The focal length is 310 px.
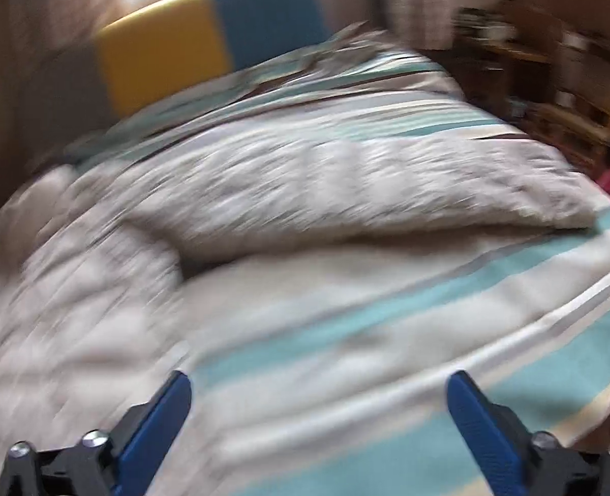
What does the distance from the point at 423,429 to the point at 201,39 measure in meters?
1.053

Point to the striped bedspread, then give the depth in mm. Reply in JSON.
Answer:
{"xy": [420, 355], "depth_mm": 170}

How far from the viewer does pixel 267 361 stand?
183 millimetres

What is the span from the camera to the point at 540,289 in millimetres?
183

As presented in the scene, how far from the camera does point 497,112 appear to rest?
3.700ft

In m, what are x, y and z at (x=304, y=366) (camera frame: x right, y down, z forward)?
(-0.001, 0.070, 0.177)

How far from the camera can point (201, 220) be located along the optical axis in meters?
0.252

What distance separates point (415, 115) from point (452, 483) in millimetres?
451

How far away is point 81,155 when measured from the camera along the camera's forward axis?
0.731m

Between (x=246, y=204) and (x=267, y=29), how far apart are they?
888 mm

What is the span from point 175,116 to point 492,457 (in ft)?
3.145

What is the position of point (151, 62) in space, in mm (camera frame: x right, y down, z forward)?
(-462, -576, 748)

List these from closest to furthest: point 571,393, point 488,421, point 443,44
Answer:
point 488,421 → point 571,393 → point 443,44

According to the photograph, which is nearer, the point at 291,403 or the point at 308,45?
the point at 291,403

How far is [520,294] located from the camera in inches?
7.27

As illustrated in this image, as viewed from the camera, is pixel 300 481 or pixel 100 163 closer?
pixel 300 481

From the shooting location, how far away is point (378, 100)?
466 millimetres

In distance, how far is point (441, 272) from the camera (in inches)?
8.41
